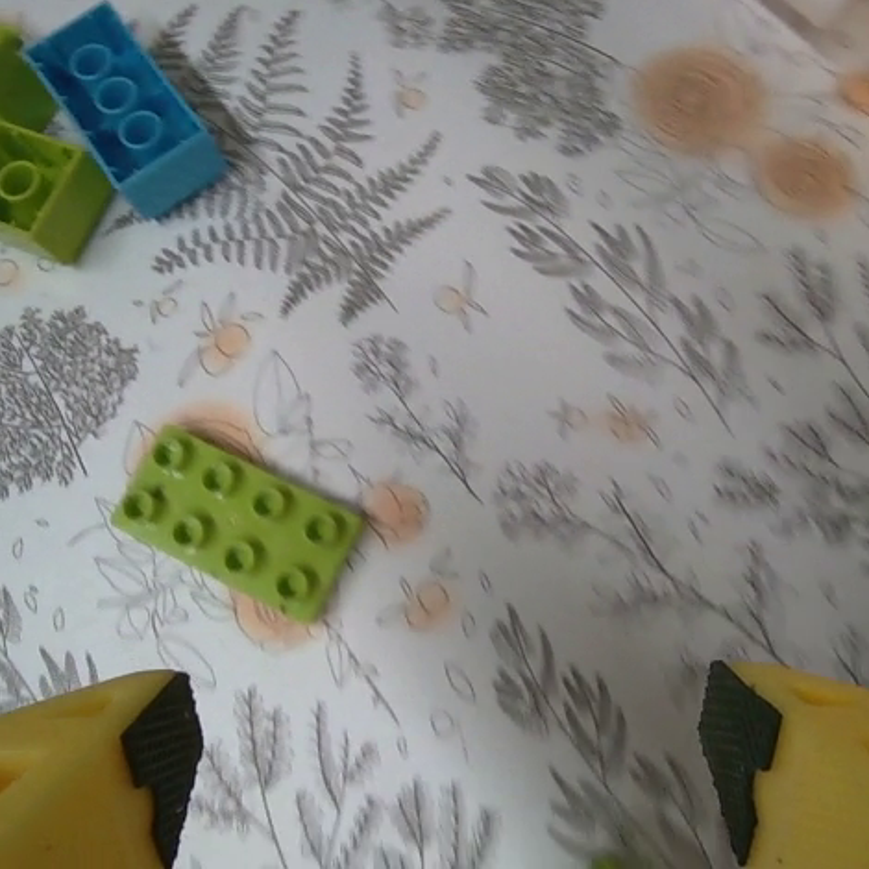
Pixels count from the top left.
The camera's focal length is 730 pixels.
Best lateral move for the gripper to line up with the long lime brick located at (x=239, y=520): left.
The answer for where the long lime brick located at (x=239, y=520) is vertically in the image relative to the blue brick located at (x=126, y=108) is down.
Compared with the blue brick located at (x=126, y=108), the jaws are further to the right in the image.
